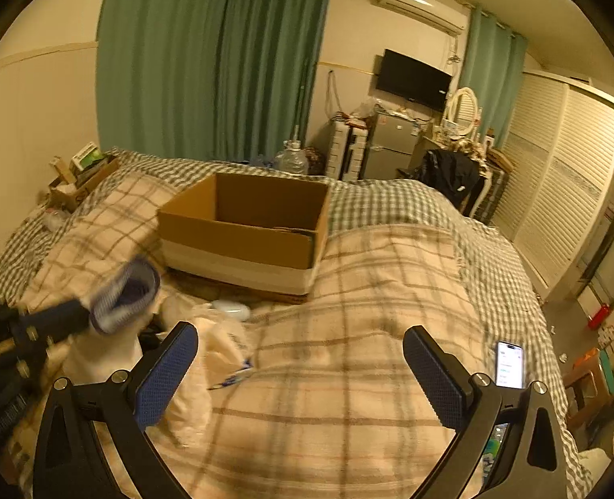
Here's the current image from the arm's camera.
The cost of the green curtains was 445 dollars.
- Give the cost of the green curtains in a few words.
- 445 dollars
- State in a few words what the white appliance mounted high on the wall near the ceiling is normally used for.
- Cooling the room's air
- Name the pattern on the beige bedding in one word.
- Plaid
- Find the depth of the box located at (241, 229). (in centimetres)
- 27.0 cm.
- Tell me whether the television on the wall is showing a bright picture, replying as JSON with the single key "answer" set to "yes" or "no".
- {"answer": "no"}
